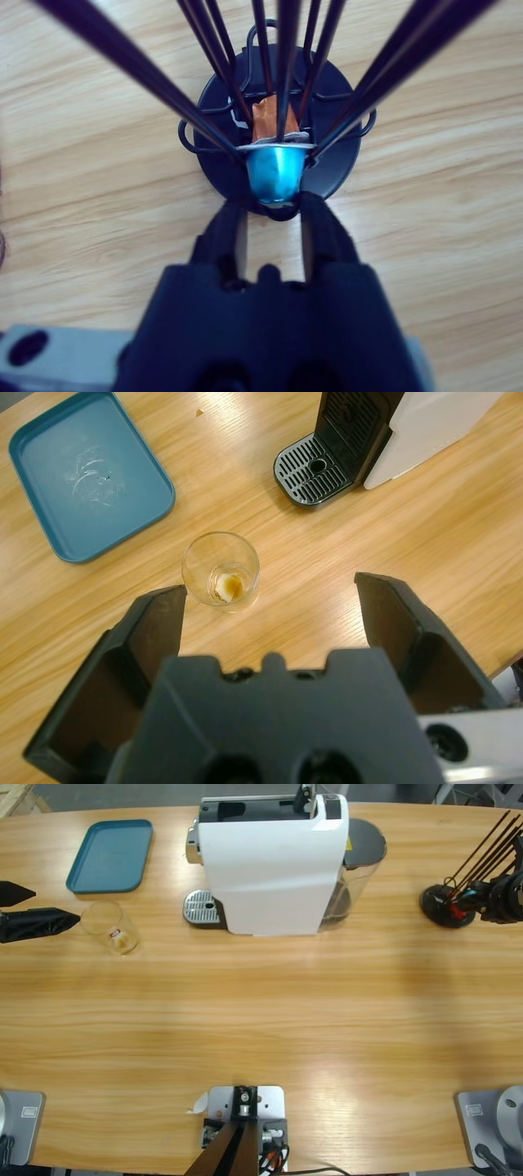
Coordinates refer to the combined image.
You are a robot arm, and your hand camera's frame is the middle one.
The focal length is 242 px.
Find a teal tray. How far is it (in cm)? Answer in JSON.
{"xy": [86, 474], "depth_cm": 32.2}
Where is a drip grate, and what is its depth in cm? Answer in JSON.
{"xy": [315, 467], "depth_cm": 29.7}
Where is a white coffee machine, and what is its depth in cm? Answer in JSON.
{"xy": [424, 425], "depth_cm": 22.8}
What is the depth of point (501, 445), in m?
0.325
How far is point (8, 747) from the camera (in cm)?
27.5
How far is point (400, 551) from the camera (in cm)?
30.4
